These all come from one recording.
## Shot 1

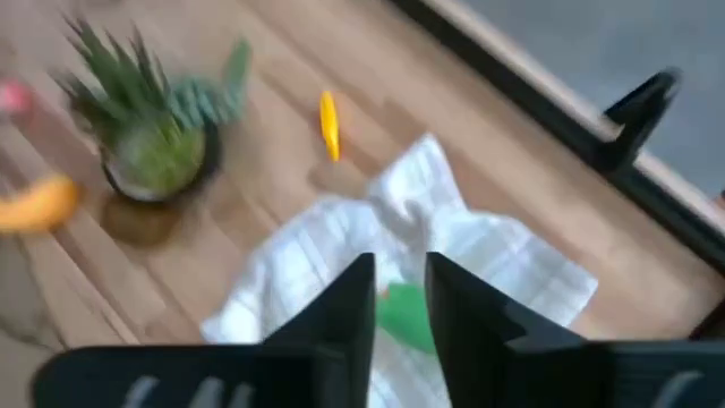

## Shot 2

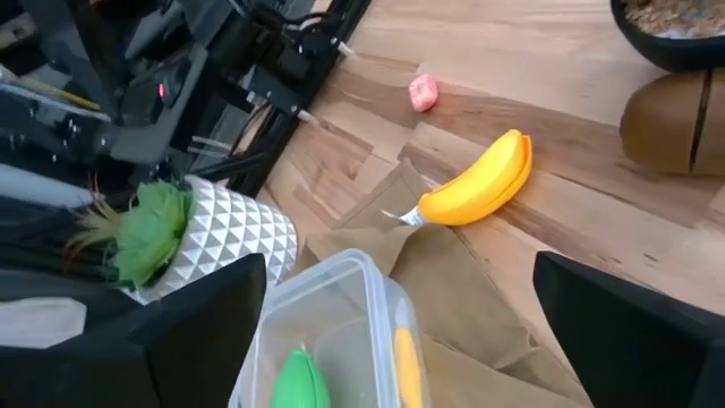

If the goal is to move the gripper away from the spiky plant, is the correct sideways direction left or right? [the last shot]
right

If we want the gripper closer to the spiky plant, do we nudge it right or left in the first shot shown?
left

